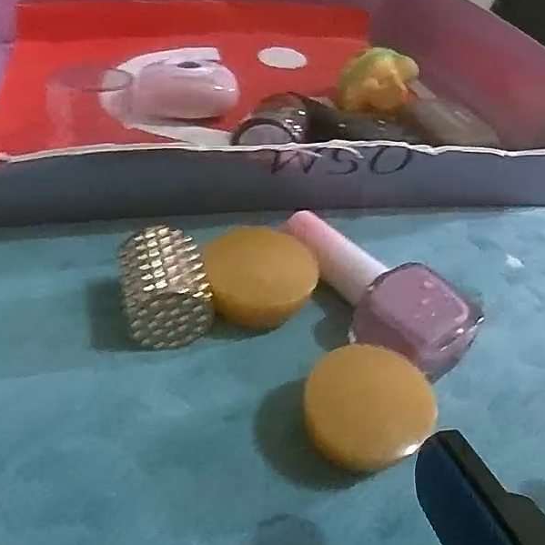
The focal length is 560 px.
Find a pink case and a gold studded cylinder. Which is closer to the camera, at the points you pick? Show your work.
Pink case: pixel (183, 95), depth: about 26.3 cm
Gold studded cylinder: pixel (165, 289), depth: about 16.0 cm
Depths: 16.0 < 26.3
Closer: gold studded cylinder
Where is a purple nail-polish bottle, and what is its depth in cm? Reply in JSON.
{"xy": [413, 317], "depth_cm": 16.3}
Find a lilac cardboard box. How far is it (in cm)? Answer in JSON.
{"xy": [245, 180], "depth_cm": 20.2}
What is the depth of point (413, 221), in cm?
23.0
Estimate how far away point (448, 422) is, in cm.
15.6
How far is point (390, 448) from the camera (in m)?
0.132
